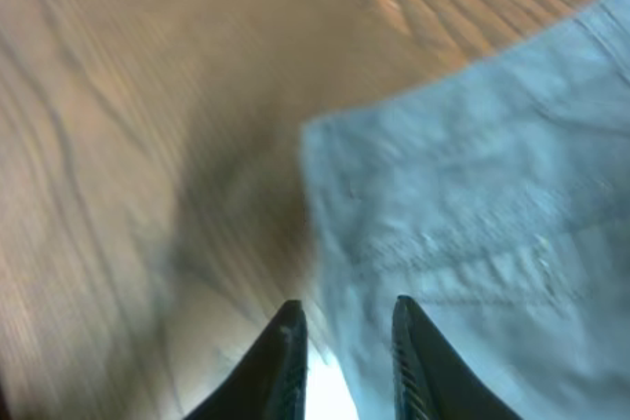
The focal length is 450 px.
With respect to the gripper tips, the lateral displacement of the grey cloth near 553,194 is 102 mm right.
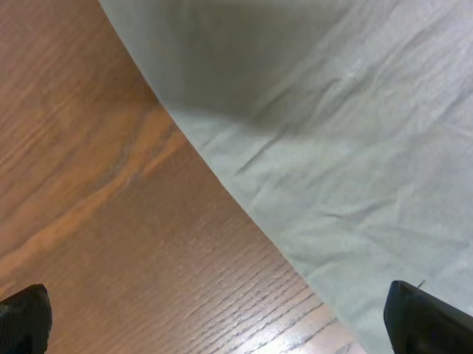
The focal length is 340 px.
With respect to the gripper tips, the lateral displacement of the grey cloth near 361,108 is 89 mm right.
